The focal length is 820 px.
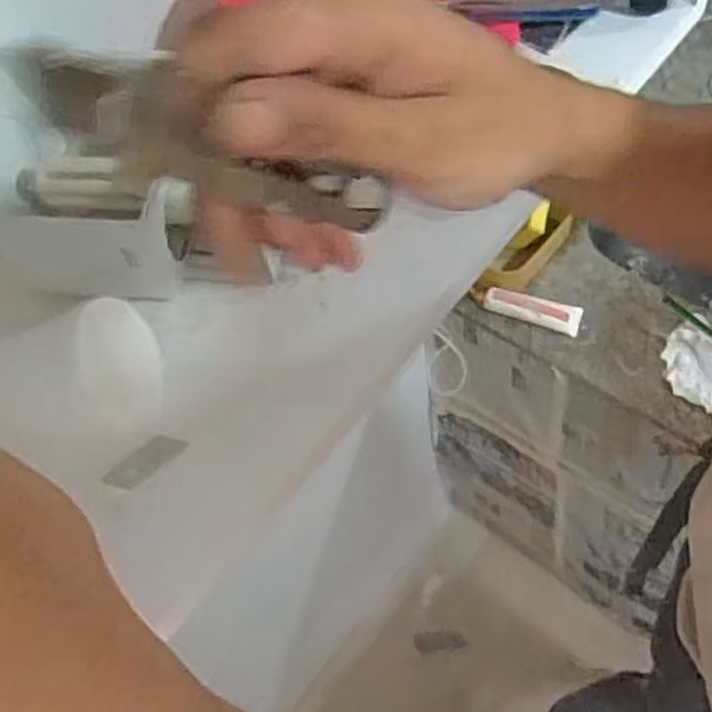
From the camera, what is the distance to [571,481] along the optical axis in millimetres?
1433

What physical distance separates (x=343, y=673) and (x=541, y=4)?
5.063 ft

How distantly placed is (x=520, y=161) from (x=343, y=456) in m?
1.831

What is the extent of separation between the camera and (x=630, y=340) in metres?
1.181

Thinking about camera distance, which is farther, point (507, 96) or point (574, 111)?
point (574, 111)

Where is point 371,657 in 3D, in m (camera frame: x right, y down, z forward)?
(0.044, 0.665, 1.860)

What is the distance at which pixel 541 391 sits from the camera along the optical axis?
1.325 m

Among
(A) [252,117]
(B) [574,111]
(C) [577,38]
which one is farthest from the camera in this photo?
(C) [577,38]

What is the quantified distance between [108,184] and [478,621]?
1.645 meters

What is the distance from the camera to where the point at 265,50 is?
22.0 cm

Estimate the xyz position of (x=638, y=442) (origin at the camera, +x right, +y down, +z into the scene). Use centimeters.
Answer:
(46.1, 13.9, 130.3)

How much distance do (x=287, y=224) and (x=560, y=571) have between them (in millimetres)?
1719

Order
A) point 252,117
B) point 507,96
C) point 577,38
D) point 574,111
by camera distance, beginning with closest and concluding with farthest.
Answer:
point 252,117 < point 507,96 < point 574,111 < point 577,38

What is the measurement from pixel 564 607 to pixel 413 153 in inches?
75.10

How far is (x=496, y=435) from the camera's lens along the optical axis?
1.604 m

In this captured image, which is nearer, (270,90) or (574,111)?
(270,90)

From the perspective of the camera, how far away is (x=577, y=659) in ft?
6.193

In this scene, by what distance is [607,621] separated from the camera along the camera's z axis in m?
1.948

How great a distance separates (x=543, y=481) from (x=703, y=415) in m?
0.563

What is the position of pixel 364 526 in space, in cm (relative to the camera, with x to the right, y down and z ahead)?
(3.1, 40.6, 200.4)

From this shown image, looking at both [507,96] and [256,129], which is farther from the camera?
[507,96]

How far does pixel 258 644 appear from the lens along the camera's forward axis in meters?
1.787

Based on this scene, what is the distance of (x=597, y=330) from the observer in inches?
47.13
